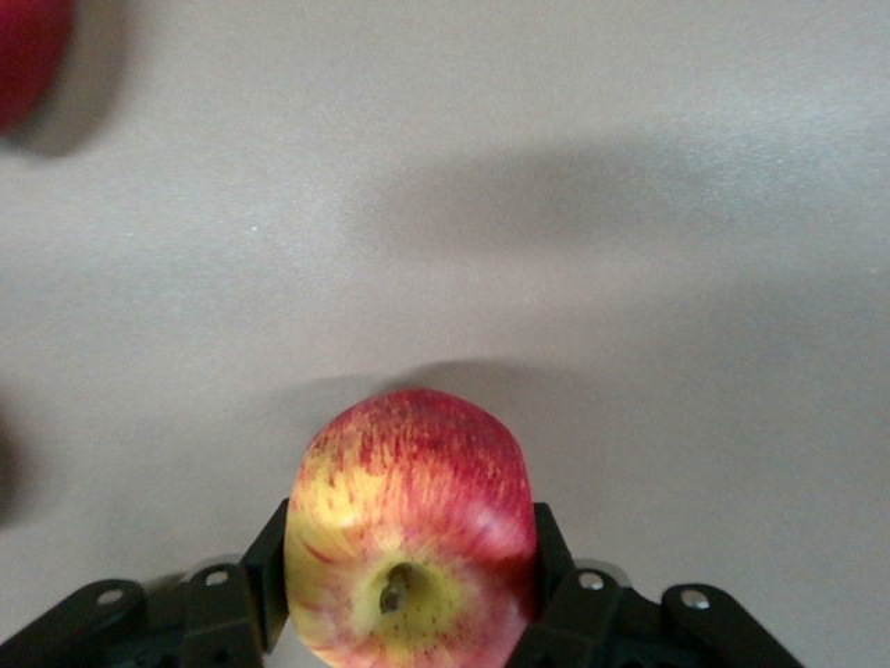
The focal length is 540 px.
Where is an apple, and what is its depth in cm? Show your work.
Location: (412, 539)
Endpoints: (285, 528), (534, 528)
Apparent span = 534 − 285 = 249 px
Real span ≈ 6.0 cm
Depth = focal length × real span / apparent span = 540 × 6.0 / 249 = 13.0 cm
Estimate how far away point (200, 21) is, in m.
0.166
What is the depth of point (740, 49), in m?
0.167
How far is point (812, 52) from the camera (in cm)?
16.7
